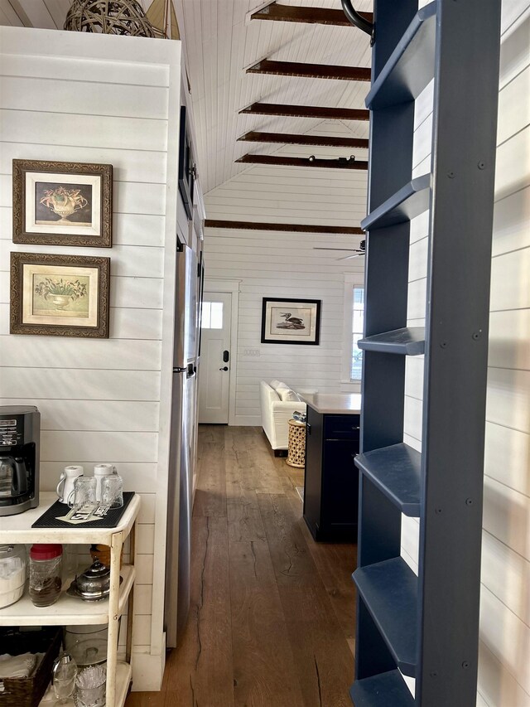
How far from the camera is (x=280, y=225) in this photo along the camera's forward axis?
25.7ft

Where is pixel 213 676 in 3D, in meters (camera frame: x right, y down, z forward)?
(-0.22, 1.35, 2.19)

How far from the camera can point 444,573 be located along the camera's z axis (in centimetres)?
104

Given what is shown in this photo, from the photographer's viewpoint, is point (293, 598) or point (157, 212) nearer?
point (157, 212)

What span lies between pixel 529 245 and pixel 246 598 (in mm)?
2447

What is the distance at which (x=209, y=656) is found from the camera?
232 cm

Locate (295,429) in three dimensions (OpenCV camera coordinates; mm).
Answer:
(331, 835, 5758)

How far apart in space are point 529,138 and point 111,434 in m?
1.73

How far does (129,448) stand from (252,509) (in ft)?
7.74

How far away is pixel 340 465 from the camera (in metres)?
3.61

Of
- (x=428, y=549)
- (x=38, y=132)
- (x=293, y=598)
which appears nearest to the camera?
(x=428, y=549)

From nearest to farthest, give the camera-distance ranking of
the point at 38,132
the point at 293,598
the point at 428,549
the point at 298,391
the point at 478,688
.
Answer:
the point at 428,549
the point at 478,688
the point at 38,132
the point at 293,598
the point at 298,391

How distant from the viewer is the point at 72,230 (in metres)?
2.03

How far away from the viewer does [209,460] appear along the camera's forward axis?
578cm

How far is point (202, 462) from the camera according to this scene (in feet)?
18.6

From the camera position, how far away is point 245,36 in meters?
3.96

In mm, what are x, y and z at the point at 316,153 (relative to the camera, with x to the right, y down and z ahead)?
(776, -2991, 7875)

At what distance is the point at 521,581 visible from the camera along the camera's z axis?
1.04 m

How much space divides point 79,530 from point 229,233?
6.56 metres

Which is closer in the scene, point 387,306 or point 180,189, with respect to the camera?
point 387,306

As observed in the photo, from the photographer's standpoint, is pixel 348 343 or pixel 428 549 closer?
pixel 428 549

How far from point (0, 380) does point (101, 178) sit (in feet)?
2.88

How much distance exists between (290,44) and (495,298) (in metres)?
4.10
